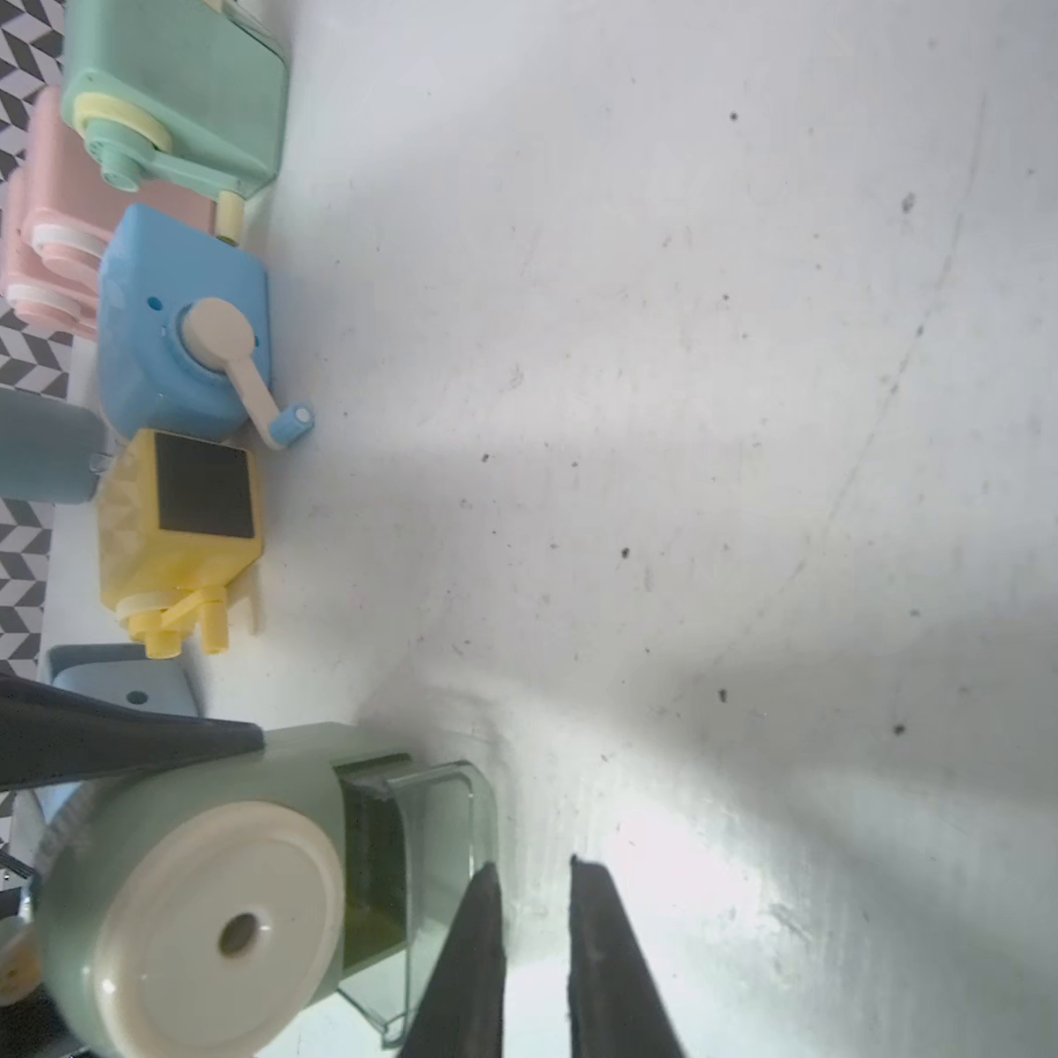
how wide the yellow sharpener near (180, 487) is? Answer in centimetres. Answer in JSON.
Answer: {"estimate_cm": 6.6}
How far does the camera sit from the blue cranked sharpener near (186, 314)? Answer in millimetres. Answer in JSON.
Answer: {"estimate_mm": 236}
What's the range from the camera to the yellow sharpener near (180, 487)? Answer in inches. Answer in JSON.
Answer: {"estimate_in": 9.1}
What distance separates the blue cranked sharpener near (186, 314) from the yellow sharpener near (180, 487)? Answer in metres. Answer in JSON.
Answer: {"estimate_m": 0.065}
